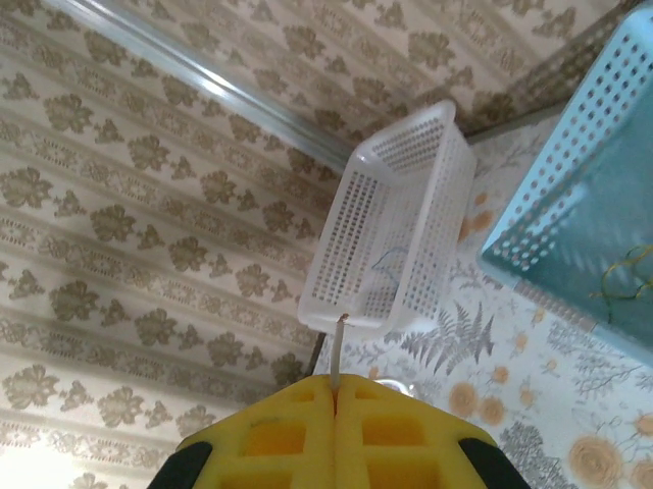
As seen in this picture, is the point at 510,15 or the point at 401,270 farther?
the point at 401,270

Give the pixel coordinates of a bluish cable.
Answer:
(388,260)

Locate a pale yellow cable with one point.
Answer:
[639,254]

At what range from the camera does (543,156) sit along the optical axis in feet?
1.327

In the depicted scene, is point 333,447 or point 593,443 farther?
point 593,443

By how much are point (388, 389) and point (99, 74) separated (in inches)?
31.27

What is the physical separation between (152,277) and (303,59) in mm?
455

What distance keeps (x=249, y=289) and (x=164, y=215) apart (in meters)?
0.211

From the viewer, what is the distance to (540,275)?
0.437m

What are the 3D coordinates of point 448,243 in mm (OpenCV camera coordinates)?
(164, 0, 549)

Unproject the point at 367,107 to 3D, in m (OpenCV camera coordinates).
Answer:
(0.069, -0.245, 0.712)

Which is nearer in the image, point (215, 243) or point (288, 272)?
point (215, 243)

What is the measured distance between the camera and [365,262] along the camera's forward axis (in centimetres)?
73.3

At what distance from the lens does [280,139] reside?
836mm

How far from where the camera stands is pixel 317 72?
66.8 centimetres

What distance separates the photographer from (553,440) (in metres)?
0.363

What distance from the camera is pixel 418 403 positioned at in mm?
75

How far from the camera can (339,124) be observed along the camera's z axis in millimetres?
797

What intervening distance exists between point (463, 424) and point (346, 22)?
1.923 ft
